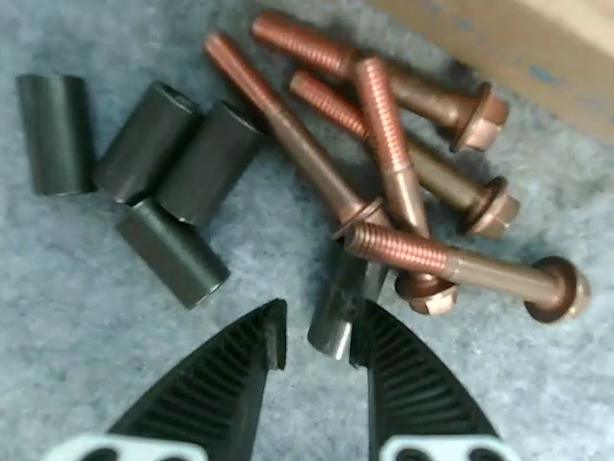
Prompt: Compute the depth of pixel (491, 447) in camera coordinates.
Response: 7.4cm.

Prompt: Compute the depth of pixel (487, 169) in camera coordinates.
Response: 13.1cm.

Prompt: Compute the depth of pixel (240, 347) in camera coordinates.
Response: 10.8cm.

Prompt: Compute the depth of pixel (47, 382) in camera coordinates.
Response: 15.6cm.

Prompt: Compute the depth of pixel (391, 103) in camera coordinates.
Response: 11.7cm.

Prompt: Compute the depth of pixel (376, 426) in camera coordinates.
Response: 8.2cm.

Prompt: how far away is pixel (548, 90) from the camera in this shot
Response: 10.9cm.

